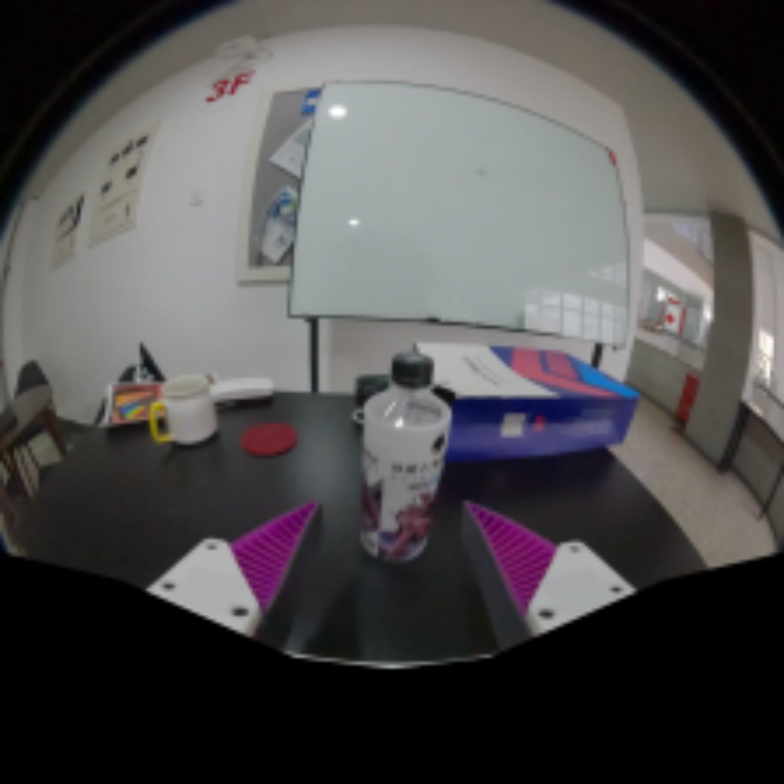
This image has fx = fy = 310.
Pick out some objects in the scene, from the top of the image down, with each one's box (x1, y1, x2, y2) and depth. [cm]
1. glass whiteboard: [290, 84, 630, 346]; 76.6 cm
2. blue cardboard box: [416, 343, 637, 462]; 40.4 cm
3. black object: [140, 343, 168, 382]; 69.7 cm
4. black object: [392, 350, 434, 388]; 21.0 cm
5. clear plastic bottle: [360, 354, 452, 560]; 20.9 cm
6. white mug: [150, 374, 217, 444]; 36.6 cm
7. black object: [354, 374, 388, 406]; 52.0 cm
8. black object: [21, 392, 704, 662]; 17.2 cm
9. red round coaster: [242, 424, 298, 455]; 43.2 cm

